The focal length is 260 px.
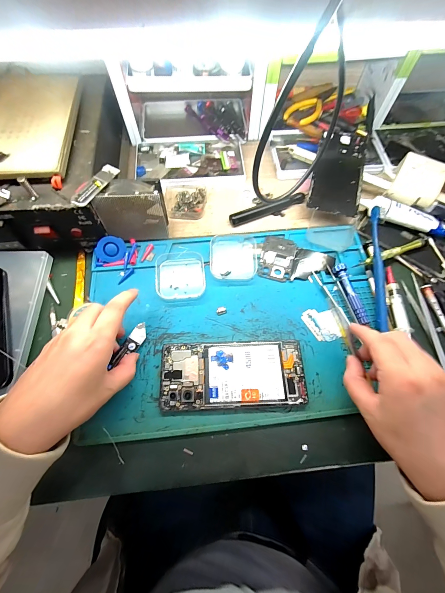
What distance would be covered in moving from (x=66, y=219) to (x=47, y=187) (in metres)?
0.044

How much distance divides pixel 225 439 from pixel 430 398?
191 mm

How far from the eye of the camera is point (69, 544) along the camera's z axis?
791 millimetres

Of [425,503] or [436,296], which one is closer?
[425,503]

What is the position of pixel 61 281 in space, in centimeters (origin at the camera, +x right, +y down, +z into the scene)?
(-21.5, -1.9, 35.0)

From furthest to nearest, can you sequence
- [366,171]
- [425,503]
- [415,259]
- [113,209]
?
[366,171], [415,259], [113,209], [425,503]

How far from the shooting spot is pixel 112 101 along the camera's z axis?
14.83 inches

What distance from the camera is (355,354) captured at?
0.941 feet

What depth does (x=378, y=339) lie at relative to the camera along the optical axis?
0.252 m

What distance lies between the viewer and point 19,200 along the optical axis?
0.963 ft

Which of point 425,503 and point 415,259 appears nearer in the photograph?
point 425,503

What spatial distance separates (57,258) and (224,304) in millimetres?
238

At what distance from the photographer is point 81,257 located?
36.2cm

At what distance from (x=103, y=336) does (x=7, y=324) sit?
0.144m

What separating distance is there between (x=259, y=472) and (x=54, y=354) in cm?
22.9

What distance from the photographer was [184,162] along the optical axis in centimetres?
43.7

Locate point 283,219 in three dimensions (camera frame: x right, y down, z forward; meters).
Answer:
(0.094, -0.118, 0.403)

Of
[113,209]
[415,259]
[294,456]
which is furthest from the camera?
[415,259]

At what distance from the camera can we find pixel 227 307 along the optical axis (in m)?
0.337

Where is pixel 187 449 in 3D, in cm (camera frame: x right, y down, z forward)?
(-3.7, 16.1, 27.6)

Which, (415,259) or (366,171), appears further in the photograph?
(366,171)

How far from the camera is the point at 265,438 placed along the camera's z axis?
0.924ft

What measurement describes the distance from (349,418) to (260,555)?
227 millimetres
